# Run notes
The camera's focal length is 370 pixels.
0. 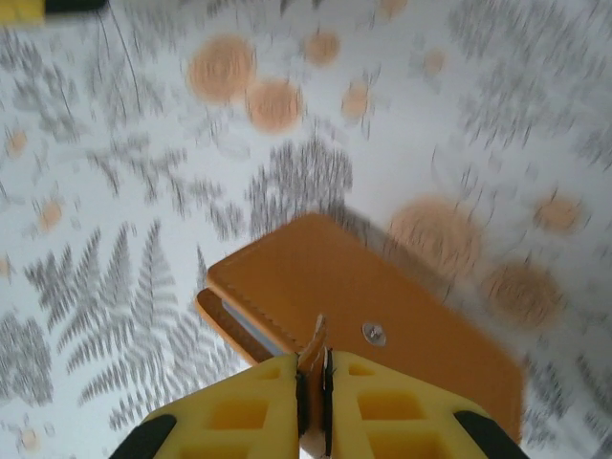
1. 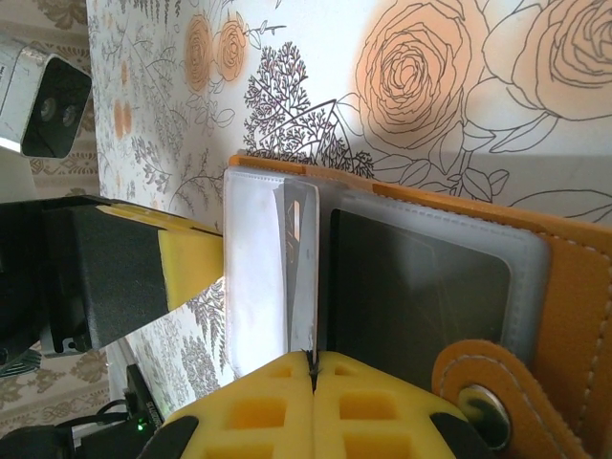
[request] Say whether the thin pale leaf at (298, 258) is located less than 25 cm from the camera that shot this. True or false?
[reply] true
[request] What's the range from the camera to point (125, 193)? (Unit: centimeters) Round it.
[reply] 38 cm
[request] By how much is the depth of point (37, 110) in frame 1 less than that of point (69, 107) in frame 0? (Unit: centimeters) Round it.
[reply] 8 cm
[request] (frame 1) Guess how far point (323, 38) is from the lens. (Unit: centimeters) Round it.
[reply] 12 cm
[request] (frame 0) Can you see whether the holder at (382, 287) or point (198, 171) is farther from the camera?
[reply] point (198, 171)
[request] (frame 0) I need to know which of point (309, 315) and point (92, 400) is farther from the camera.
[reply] point (92, 400)
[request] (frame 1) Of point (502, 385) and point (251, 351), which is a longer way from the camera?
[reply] point (251, 351)
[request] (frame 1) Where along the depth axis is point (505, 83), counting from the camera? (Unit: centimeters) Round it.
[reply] 8 cm
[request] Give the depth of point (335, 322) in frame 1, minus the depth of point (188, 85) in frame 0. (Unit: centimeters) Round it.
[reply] -10 cm
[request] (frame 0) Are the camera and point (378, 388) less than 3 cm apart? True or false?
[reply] false
